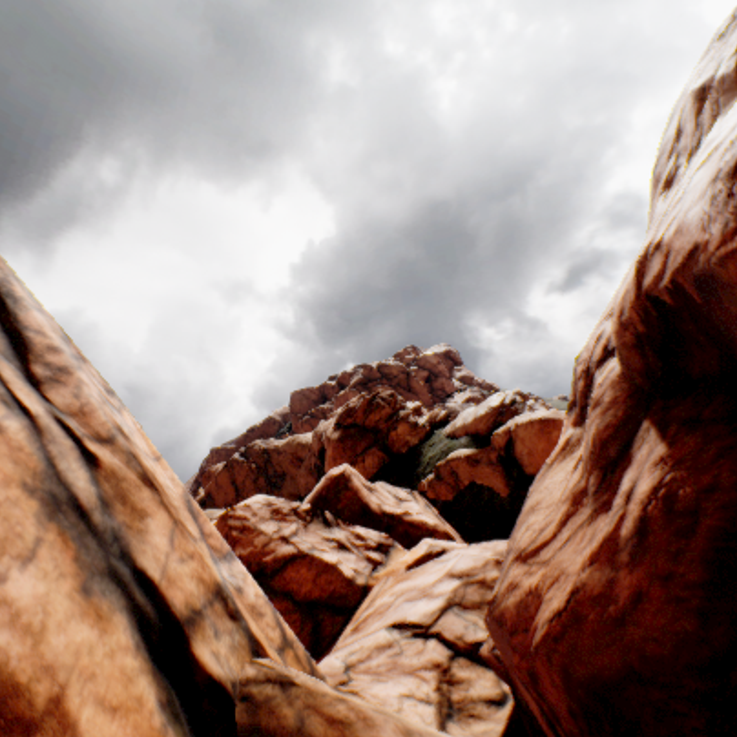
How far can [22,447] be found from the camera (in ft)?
22.6

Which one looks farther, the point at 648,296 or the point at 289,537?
the point at 289,537

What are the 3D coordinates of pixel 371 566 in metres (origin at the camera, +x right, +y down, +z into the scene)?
(-0.10, 7.28, 22.99)

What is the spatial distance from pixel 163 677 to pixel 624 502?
19.5 feet

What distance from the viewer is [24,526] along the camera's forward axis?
245 inches

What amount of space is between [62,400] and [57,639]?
13.3 ft

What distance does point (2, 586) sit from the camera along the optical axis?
5.51 metres

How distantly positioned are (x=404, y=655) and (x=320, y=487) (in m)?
14.6

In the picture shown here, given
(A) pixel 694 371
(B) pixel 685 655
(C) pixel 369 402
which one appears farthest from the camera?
(C) pixel 369 402

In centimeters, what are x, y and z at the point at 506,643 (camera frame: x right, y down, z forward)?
(194, 401, 956)

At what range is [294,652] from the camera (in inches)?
439

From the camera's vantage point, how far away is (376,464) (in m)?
64.1

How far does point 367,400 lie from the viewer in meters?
66.5

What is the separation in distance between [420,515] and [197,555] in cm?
1963

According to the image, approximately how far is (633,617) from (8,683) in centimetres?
633

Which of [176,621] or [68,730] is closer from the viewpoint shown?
[68,730]

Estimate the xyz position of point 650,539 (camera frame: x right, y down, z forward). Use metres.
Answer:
(3.02, 1.82, 7.20)

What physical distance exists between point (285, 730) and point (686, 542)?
5.33 m

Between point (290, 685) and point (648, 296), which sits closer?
point (648, 296)

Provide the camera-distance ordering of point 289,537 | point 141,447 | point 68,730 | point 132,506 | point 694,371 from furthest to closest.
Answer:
point 289,537, point 141,447, point 132,506, point 694,371, point 68,730

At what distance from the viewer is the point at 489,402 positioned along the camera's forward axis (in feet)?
179

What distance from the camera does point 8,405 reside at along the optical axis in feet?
23.2

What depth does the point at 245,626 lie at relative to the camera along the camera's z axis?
9646 millimetres
